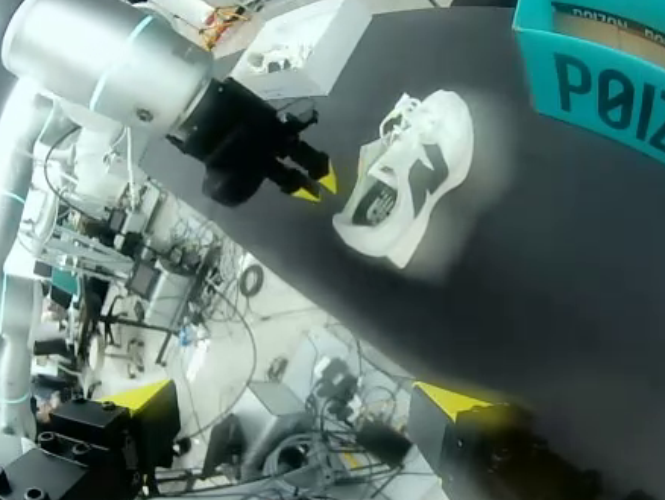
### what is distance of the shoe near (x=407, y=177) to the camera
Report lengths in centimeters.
38.6

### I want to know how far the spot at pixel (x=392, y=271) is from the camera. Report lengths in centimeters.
45.8

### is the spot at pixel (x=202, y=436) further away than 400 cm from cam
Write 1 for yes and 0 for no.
0

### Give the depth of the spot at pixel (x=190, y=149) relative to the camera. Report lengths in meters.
0.275

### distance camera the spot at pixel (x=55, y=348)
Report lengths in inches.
123.6

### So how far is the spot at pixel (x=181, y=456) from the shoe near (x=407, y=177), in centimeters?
237.1

